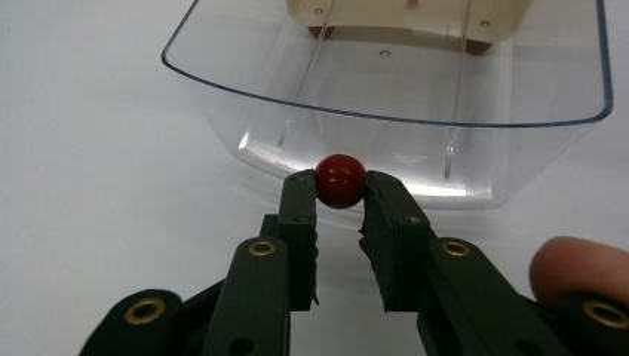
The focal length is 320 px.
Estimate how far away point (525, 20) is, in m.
0.20
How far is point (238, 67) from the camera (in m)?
0.21
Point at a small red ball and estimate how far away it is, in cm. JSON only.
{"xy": [338, 172], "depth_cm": 10.0}
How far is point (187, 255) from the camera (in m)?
0.14
